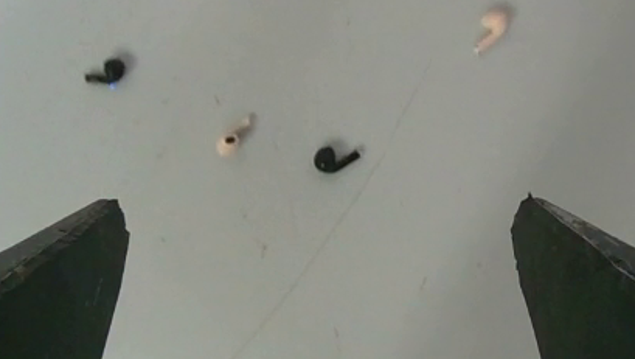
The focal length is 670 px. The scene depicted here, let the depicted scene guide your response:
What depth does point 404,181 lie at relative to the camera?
0.446 m

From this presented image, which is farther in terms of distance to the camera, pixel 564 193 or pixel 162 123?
pixel 162 123

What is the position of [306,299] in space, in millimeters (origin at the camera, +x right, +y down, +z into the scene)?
(-7, 77, 439)

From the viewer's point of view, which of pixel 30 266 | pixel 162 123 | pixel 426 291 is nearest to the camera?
pixel 30 266

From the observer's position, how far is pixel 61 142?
1.559 feet

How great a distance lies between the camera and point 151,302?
1.471ft

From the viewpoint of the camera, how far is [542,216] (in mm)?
133

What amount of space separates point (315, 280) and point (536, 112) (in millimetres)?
184

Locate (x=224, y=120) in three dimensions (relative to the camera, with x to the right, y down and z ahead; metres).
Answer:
(-0.065, -0.042, 0.466)

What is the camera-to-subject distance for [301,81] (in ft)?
1.527

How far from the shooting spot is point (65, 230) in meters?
0.120

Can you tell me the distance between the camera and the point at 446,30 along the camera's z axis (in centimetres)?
46.2

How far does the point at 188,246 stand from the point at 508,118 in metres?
0.231

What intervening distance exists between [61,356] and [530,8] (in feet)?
1.381

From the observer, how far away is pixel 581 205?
431 millimetres

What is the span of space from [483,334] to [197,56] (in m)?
0.270

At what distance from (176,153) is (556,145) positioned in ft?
0.845

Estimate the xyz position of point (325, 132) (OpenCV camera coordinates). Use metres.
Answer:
(0.005, -0.032, 0.457)

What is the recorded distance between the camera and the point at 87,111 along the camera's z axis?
1.566 feet

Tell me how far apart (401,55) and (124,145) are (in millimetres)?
204

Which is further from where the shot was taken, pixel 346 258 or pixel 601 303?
pixel 346 258

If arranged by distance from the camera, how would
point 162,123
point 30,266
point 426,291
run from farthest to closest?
point 162,123 → point 426,291 → point 30,266

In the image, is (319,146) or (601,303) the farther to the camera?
(319,146)
